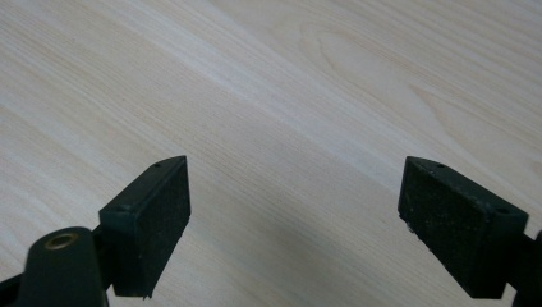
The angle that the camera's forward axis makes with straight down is 16°.
